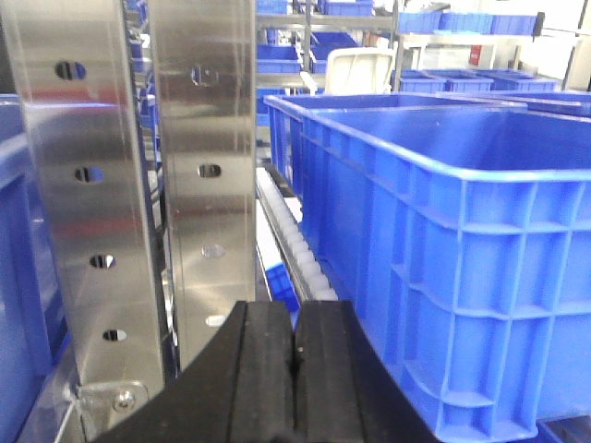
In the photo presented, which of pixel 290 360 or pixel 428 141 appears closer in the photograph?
pixel 290 360

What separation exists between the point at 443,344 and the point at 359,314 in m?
0.123

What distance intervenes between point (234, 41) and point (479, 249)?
0.530ft

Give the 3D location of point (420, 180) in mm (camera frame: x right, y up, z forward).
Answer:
(78, 12, 264)

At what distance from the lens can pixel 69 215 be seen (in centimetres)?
22.2

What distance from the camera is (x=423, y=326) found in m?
0.284

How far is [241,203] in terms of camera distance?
0.783 feet

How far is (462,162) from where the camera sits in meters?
0.682

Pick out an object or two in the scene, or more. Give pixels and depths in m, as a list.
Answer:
- blue bin (462, 232): 0.236 m

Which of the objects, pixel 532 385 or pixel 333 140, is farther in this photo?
pixel 333 140

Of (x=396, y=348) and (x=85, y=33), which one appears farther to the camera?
(x=396, y=348)

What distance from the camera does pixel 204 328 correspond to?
0.859 feet

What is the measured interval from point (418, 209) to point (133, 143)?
160 mm

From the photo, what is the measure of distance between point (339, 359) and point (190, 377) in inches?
1.08

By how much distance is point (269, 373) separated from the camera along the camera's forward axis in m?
0.083

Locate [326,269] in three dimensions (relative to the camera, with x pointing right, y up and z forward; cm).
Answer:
(4.3, -7.2, 48.3)

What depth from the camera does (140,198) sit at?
0.223 meters

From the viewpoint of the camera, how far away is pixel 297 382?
8.2 centimetres
